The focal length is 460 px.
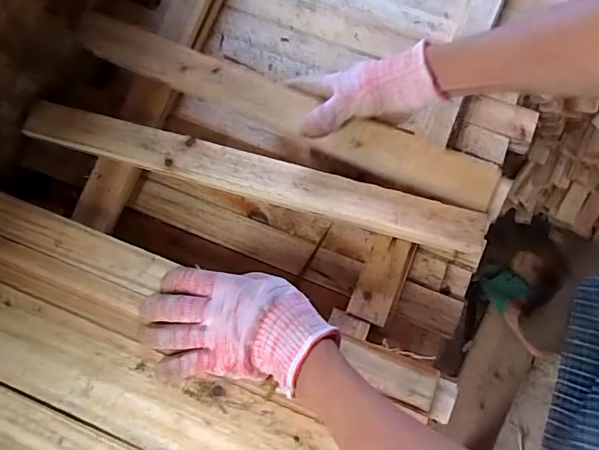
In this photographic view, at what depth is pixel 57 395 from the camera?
1.425 feet

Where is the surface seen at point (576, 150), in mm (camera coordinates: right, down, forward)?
(627, -168, 1041)

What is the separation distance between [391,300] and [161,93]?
369mm

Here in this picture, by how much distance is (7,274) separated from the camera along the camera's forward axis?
0.469 metres

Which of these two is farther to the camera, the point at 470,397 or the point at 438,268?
the point at 470,397

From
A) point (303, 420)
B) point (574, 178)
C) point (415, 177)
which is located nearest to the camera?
point (303, 420)

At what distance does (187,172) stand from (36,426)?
0.909 ft

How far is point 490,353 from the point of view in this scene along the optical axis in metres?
1.132

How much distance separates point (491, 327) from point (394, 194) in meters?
0.841

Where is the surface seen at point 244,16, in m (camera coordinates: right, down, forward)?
(-0.070, -0.267, 0.599)

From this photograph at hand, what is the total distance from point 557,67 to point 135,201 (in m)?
0.448

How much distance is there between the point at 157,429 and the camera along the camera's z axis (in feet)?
1.387

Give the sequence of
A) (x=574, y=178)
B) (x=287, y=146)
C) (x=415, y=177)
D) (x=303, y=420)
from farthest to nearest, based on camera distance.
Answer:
(x=574, y=178), (x=287, y=146), (x=415, y=177), (x=303, y=420)

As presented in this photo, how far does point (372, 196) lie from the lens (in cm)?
47.6

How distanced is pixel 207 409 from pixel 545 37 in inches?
16.97

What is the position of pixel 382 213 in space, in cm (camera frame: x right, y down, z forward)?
(8.5, -1.2, 47.0)

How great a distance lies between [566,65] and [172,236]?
0.420 m

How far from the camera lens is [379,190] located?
47.8 cm

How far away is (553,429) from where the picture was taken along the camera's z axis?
0.685m

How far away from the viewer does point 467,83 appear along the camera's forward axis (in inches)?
16.67

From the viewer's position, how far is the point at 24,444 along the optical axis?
1.382 feet

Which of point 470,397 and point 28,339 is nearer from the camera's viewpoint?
point 28,339

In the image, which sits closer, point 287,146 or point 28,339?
point 28,339
